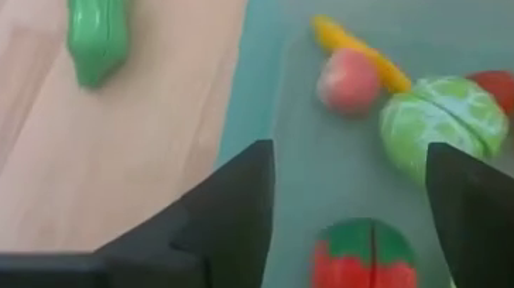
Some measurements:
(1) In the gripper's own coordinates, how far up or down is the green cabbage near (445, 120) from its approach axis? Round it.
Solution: Down by 2 cm
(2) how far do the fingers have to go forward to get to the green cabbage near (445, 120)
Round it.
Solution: 8 cm
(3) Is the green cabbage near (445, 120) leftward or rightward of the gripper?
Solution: Right
